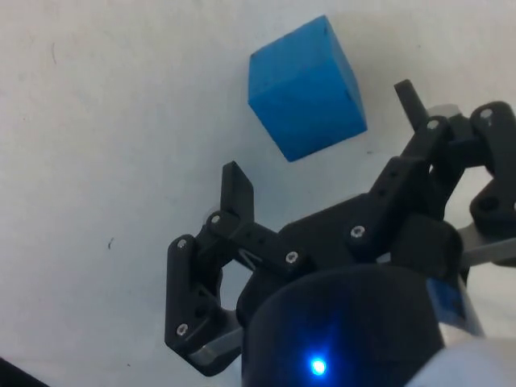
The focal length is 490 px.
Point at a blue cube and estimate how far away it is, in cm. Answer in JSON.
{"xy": [306, 88], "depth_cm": 24.6}
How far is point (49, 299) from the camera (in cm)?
46.9
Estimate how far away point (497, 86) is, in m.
0.302
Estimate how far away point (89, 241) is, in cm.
40.9
